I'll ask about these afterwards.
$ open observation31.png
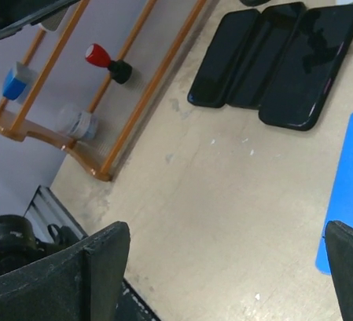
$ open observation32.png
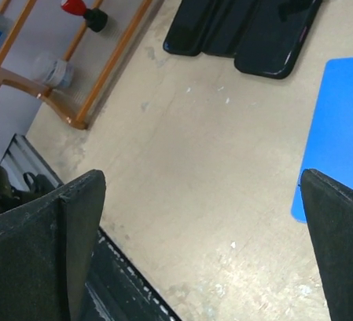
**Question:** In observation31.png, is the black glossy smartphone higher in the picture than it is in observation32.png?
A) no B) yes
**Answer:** A)

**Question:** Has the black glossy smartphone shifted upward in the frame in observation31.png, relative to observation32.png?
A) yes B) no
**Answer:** B)

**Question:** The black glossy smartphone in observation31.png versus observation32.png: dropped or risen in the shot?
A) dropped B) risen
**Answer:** A)

